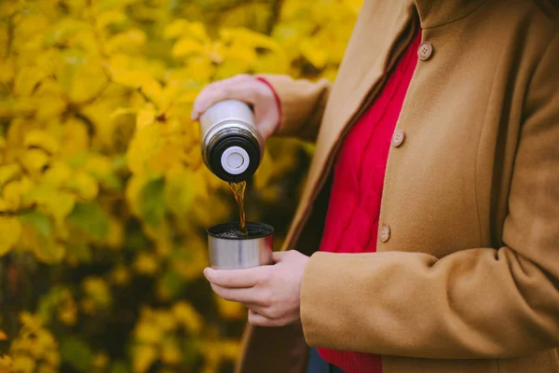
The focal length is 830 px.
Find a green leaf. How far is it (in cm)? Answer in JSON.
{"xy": [153, 201], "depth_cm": 117.3}
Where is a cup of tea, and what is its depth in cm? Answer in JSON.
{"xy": [239, 245], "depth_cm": 88.9}
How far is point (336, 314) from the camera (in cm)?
87.9
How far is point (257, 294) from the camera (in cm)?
89.5
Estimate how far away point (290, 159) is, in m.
1.315
